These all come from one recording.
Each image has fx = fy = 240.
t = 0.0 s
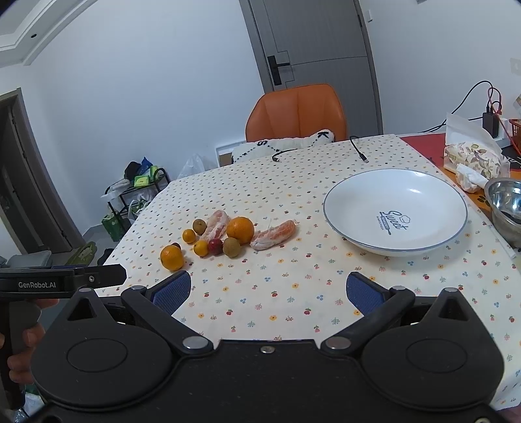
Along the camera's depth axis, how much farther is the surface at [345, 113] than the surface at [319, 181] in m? The surface at [345, 113] sits deeper in the scene than the surface at [319, 181], by 1.25m.
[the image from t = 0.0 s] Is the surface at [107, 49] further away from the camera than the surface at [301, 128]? yes
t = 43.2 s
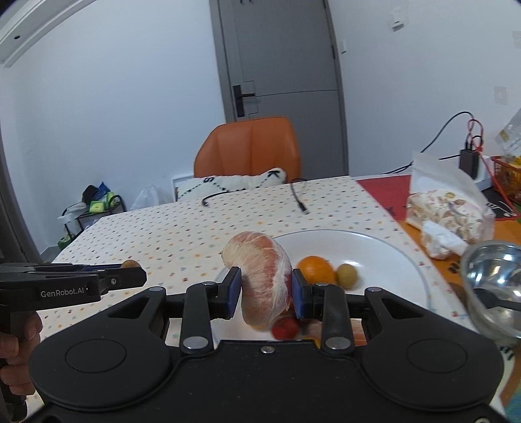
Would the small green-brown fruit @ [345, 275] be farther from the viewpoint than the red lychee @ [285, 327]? yes
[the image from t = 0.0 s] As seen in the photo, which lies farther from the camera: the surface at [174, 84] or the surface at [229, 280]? Out of the surface at [174, 84] and the surface at [229, 280], the one further from the camera is the surface at [174, 84].
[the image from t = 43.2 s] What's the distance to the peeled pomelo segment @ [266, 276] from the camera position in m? The distance from the camera to the peeled pomelo segment @ [266, 276] is 0.13m.
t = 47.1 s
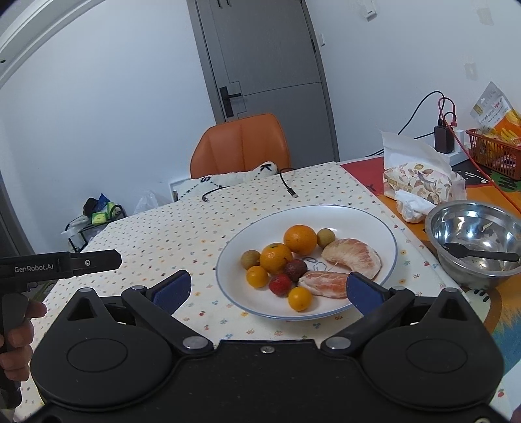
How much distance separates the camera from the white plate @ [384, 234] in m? Relative to the camera, the white plate @ [384, 234] sits at a depth of 0.26m.
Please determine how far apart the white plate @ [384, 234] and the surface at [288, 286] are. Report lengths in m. The straight-line distance between the white plate @ [384, 234] and the surface at [288, 286] is 0.13m.
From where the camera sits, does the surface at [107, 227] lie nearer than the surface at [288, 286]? no
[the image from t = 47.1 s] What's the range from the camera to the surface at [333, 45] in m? From the lens, the surface at [333, 45] is about 1.29m away.
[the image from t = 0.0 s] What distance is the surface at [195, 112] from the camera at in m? The range from the camera to the surface at [195, 112] is 1.77m.
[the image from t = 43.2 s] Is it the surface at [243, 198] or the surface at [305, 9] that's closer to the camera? Checking the surface at [243, 198] against the surface at [305, 9], the one with less depth is the surface at [243, 198].
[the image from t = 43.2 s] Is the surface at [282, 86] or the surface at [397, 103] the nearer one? Of the surface at [282, 86] and the surface at [397, 103], nearest the camera position is the surface at [397, 103].
